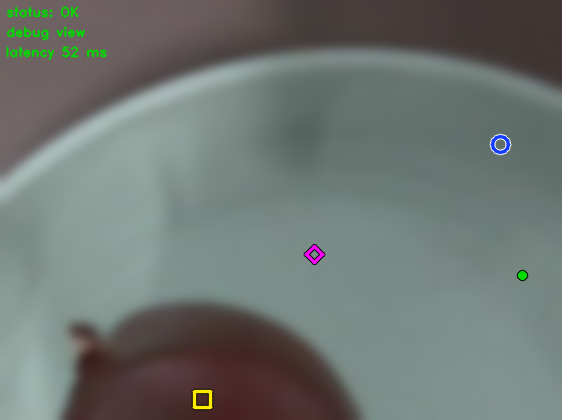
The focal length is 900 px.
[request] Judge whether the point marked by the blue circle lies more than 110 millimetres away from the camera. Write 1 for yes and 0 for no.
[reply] 1
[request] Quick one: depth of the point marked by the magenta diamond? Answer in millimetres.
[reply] about 192 millimetres
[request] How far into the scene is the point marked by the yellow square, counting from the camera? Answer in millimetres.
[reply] about 128 millimetres
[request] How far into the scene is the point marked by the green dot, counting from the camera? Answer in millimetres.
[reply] about 196 millimetres
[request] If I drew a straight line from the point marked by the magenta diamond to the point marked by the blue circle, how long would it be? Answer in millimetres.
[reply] about 43 millimetres
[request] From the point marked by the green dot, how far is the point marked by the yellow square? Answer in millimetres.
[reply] about 93 millimetres
